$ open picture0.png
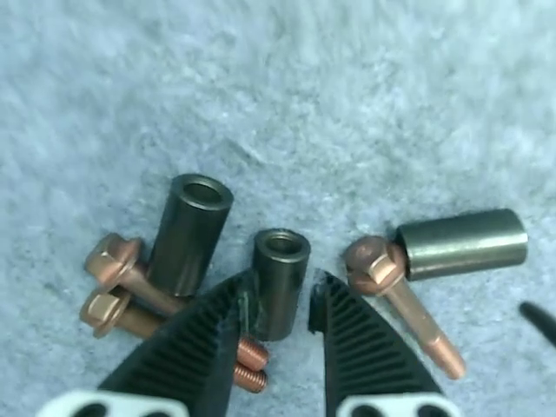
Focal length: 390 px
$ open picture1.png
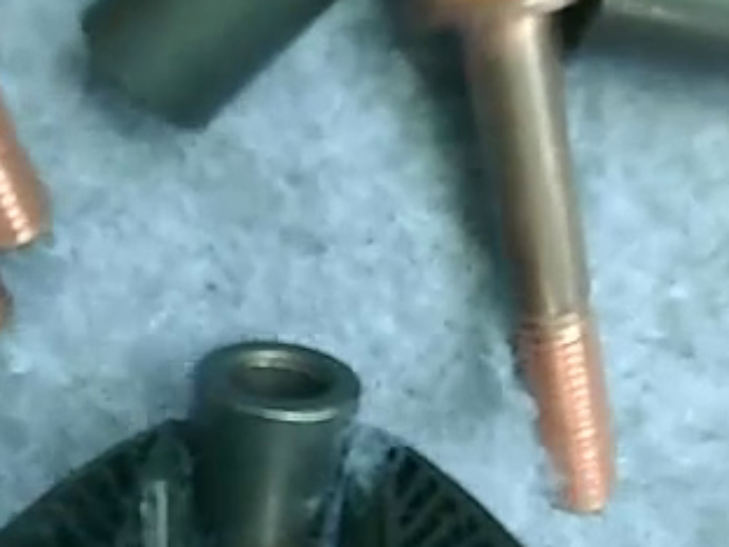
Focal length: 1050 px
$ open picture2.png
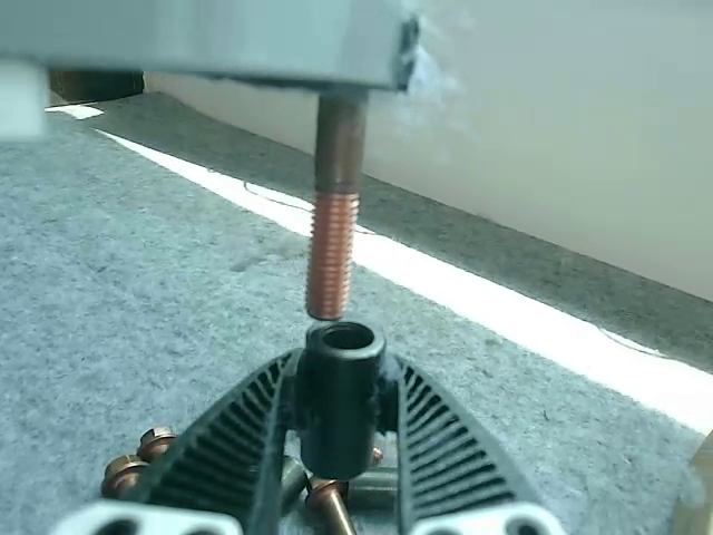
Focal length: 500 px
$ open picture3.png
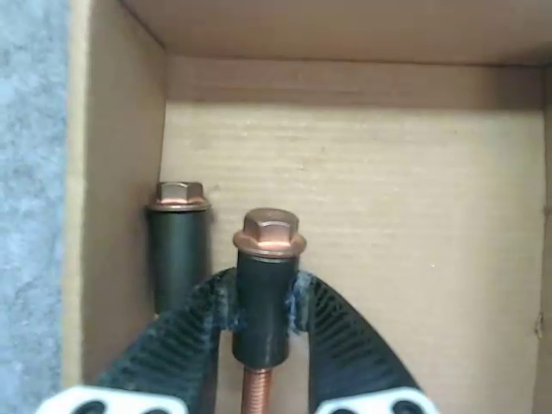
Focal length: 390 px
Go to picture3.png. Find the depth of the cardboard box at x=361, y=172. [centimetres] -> The cardboard box at x=361, y=172 sits about 14.4 cm away.
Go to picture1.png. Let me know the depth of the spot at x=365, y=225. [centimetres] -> The depth is 12.7 cm.
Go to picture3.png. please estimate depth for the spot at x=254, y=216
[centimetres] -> It's 11.3 cm away.
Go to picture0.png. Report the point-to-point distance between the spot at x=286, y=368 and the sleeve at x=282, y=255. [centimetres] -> 7.0 cm
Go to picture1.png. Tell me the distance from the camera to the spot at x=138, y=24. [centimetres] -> 10.4 cm or so.
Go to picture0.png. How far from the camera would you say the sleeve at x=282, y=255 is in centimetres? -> Depth: 11.4 cm.
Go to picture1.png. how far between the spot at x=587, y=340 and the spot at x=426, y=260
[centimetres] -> Close to 2.1 cm.
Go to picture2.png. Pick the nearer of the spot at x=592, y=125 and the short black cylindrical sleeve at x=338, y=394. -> I'd say the short black cylindrical sleeve at x=338, y=394.
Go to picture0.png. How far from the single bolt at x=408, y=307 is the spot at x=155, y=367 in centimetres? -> It's about 8.4 cm.
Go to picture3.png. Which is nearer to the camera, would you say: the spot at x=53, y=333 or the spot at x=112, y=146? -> The spot at x=112, y=146 is closer.
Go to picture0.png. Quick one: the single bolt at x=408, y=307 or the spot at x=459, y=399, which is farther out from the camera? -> The spot at x=459, y=399 sits farther back.
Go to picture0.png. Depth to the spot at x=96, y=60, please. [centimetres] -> Somewhere near 10.2 cm.
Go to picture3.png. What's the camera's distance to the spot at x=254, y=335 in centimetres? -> Around 11.3 cm.
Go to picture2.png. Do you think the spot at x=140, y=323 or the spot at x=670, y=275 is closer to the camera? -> The spot at x=140, y=323 is closer.
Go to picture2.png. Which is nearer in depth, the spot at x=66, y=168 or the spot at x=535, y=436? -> It's the spot at x=535, y=436.
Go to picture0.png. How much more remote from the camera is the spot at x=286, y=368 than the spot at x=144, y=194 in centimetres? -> Depth difference is 4.0 cm.
